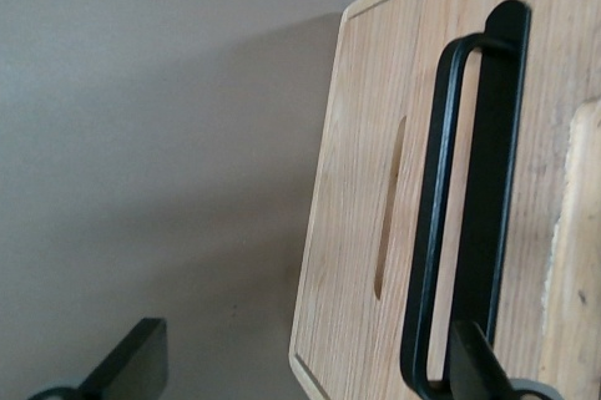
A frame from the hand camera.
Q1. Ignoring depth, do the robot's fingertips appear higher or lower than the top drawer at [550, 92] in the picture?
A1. lower

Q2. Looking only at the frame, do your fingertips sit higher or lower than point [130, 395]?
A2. higher

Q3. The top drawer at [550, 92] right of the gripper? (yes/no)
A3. yes

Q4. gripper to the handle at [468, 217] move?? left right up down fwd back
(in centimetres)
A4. 7.2 cm right, 0.9 cm up and 6.5 cm forward

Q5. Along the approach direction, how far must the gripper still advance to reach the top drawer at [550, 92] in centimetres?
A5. 4.9 cm

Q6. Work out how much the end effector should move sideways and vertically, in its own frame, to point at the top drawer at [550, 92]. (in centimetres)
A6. 10.0 cm right and 6.8 cm up

